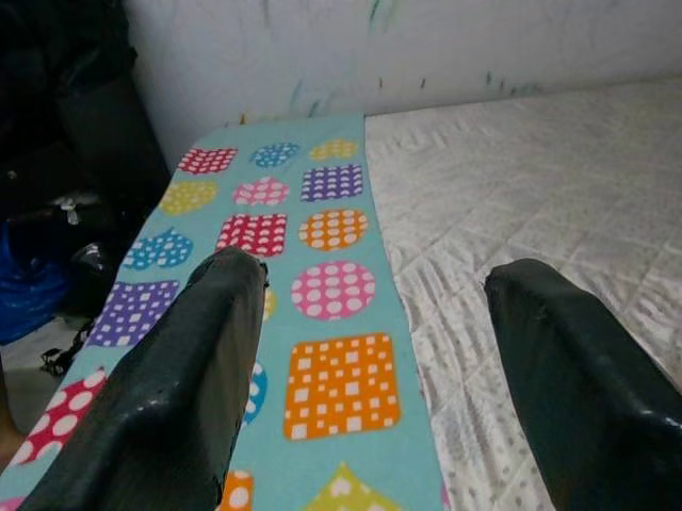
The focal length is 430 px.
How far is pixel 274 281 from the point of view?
68.7 centimetres

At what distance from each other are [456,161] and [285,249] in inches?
17.31

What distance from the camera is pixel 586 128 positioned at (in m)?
0.994

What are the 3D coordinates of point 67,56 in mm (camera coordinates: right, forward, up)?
(-515, 819, 370)

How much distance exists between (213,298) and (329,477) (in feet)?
1.373

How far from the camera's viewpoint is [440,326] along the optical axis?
57.5cm

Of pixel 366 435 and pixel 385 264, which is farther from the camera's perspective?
pixel 385 264

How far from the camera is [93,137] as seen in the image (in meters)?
0.949

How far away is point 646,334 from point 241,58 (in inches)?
42.64

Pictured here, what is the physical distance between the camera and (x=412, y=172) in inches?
36.25

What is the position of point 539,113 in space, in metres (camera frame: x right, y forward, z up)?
(0.503, 1.094, 0.352)

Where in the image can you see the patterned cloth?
(320, 309)

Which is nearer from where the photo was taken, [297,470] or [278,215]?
[297,470]

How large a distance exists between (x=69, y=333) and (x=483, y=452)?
117.6 cm

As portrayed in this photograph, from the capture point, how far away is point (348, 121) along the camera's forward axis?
3.846ft

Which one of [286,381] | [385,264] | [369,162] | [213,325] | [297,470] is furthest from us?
[369,162]

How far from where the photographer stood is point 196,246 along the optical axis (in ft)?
2.582

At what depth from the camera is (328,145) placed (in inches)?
41.97
